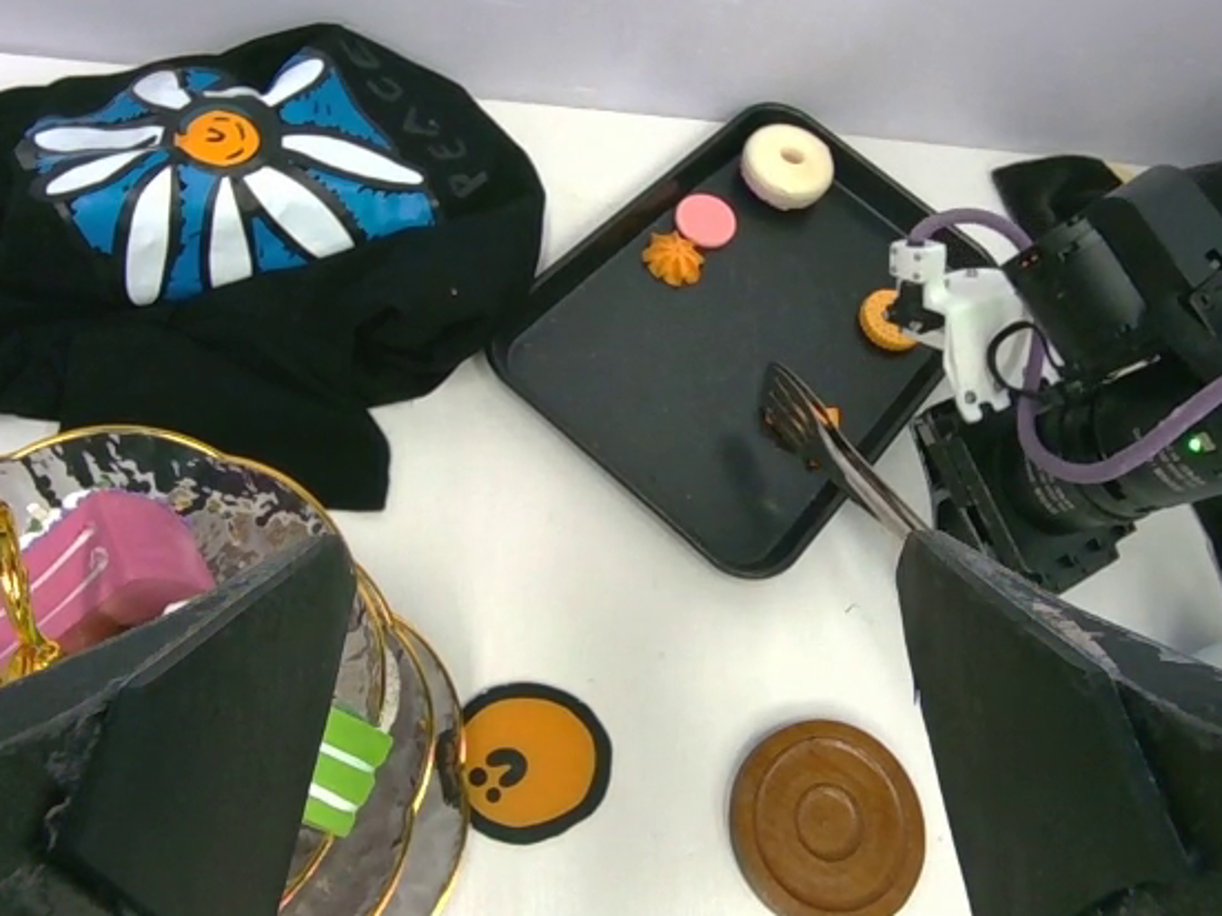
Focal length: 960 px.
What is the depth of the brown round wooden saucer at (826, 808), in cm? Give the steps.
Real span: about 10.9 cm
Edge pixels: (730, 827), (923, 827)
Span in pixels = 923 - 730 = 193 px
Distance = focal length * real span / span in pixels = 960 * 10.9 / 193 = 54.2 cm
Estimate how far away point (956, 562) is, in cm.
12.6
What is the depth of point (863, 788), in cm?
52.9
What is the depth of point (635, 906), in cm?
48.6
